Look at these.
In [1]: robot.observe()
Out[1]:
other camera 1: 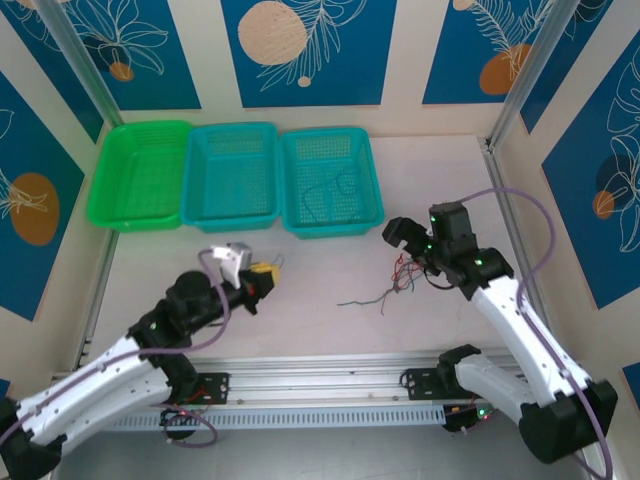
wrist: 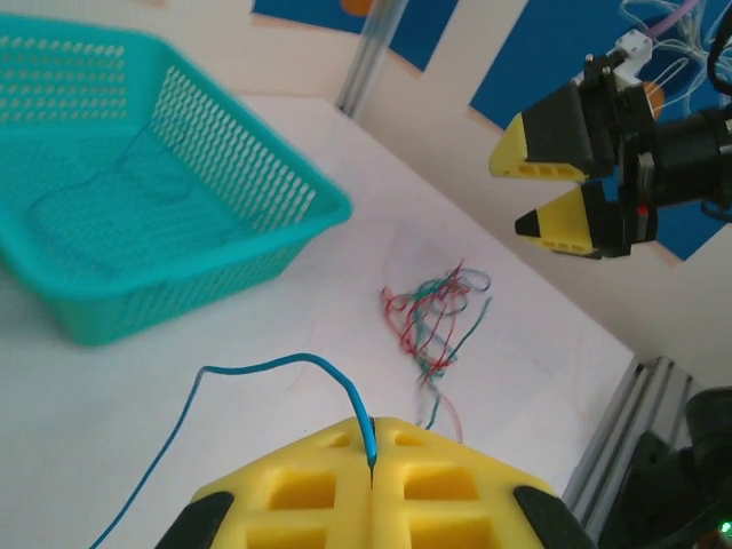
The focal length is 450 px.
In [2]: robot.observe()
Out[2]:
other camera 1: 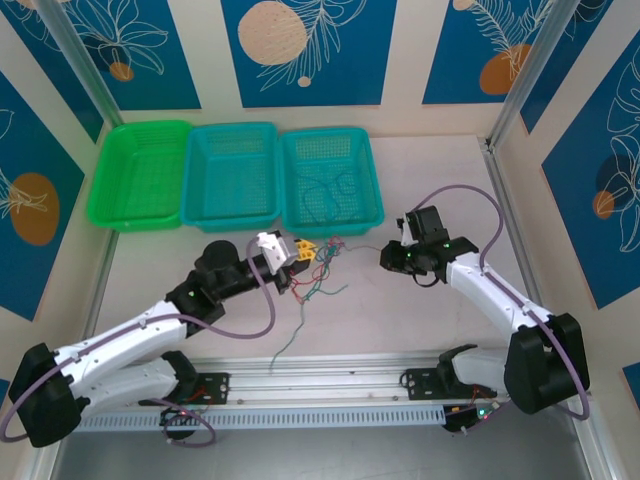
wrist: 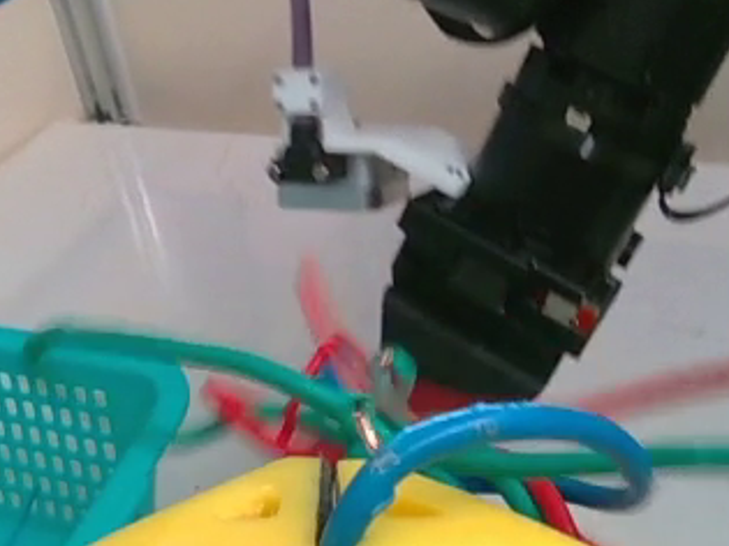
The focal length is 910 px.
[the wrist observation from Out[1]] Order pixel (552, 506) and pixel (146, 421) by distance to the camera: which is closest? pixel (552, 506)
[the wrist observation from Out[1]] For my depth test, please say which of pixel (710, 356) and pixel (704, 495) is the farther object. pixel (710, 356)
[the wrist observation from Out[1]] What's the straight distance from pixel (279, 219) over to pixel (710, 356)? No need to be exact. about 63 cm
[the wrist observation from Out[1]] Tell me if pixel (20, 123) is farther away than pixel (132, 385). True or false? true
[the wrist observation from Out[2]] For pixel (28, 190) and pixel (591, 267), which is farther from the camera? pixel (28, 190)
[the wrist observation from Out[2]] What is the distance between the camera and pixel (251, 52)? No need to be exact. about 81 cm
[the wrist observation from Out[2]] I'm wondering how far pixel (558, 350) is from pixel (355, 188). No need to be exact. about 9 cm
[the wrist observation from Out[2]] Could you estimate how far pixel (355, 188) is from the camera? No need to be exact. about 31 cm
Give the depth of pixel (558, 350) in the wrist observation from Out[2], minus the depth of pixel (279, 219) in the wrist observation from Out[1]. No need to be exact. -17 cm
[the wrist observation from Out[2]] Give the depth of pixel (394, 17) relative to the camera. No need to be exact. about 74 cm
